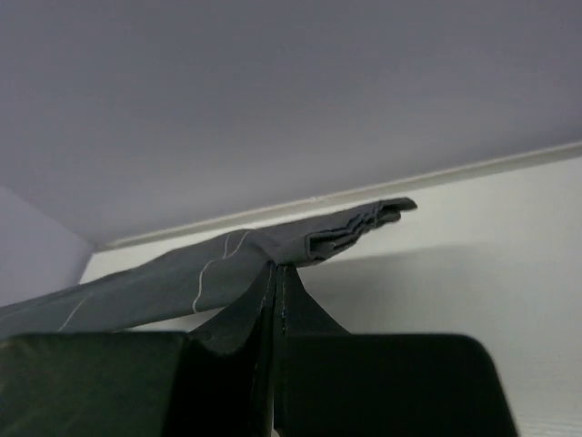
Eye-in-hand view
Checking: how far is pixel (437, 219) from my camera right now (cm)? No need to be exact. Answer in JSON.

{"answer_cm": 54}

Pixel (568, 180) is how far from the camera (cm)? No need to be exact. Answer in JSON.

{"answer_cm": 49}

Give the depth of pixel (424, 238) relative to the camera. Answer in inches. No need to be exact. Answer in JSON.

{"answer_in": 21}

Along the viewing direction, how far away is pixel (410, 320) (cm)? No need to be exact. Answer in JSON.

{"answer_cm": 47}

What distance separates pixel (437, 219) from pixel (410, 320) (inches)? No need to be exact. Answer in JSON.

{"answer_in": 6}

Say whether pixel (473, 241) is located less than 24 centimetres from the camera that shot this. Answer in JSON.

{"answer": false}

